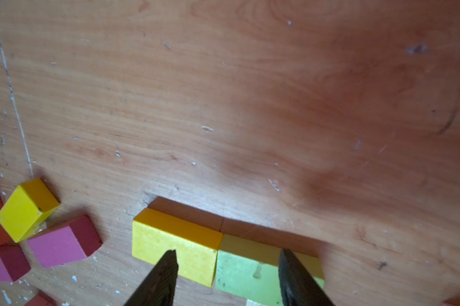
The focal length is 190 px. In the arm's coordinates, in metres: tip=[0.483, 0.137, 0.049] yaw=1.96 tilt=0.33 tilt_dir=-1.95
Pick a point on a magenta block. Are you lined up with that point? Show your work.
Magenta block: at (65, 243)
Going straight down, the gripper lands at: (242, 224)
Error right in the image ≈ -0.142 m
Error up in the image ≈ -0.033 m
Image right, in the arm's axes = (cos(yaw), sin(yaw)) = (cos(1.96), sin(1.96)) = (-0.379, 0.925)
Image up, in the arm's axes = (-sin(yaw), cos(yaw)) = (-0.925, -0.379)
Move = error right * image right + error up * image up = -0.142 * (-0.379, 0.925) + (-0.033) * (-0.925, -0.379) = (0.084, -0.119) m
New position = tip + move = (0.483, 0.137) + (0.084, -0.119) = (0.567, 0.018) m
Distance to move = sqrt(0.084^2 + (-0.119)^2) = 0.146 m
Lined up (within 0.02 m)? 0.146 >= 0.02, so no
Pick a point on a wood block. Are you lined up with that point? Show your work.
Wood block: at (161, 231)
Going straight down, the gripper lands at: (242, 224)
Error right in the image ≈ -0.049 m
Error up in the image ≈ -0.005 m
Image right, in the arm's axes = (cos(yaw), sin(yaw)) = (cos(1.96), sin(1.96)) = (-0.379, 0.925)
Image up, in the arm's axes = (-sin(yaw), cos(yaw)) = (-0.925, -0.379)
Move = error right * image right + error up * image up = -0.049 * (-0.379, 0.925) + (-0.005) * (-0.925, -0.379) = (0.023, -0.043) m
New position = tip + move = (0.483, 0.137) + (0.023, -0.043) = (0.506, 0.094) m
Distance to move = sqrt(0.023^2 + (-0.043)^2) = 0.049 m
Lined up (within 0.02 m)? 0.049 >= 0.02, so no
